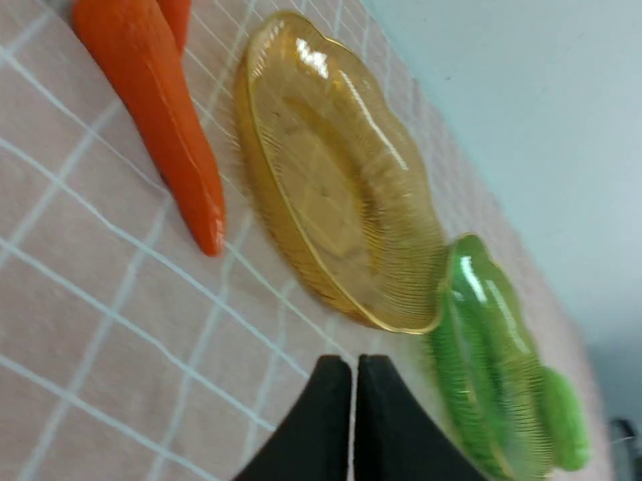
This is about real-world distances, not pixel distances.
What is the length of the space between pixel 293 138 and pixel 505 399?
0.297m

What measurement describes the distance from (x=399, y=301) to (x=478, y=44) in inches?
18.80

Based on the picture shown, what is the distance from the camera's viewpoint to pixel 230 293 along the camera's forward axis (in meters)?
0.301

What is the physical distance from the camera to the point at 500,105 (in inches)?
32.79

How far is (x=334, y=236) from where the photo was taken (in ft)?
1.359

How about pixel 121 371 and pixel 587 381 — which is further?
pixel 587 381

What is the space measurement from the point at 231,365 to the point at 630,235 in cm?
85.1

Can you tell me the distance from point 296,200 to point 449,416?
0.726 feet

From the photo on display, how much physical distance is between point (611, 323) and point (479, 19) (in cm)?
62.0

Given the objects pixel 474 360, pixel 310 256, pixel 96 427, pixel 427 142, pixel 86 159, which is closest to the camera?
pixel 96 427

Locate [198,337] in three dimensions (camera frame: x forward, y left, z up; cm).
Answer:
(27.4, 5.5, -4.4)

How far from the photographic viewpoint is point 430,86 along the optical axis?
2.693 feet

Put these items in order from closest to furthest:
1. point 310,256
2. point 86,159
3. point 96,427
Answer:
1. point 96,427
2. point 86,159
3. point 310,256

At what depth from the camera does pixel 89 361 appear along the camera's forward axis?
0.746ft

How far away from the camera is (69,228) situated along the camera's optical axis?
240 mm

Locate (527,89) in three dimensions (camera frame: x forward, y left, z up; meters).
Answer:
(0.811, -0.279, 0.204)

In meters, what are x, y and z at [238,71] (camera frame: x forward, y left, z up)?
(0.362, 0.049, 0.100)

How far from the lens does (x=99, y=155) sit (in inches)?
10.55

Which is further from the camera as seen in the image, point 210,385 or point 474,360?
point 474,360

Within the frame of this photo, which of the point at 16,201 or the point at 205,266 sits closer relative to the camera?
the point at 16,201

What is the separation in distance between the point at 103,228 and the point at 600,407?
1.007 m

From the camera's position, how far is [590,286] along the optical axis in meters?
1.023

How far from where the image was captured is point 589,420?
3.006 feet
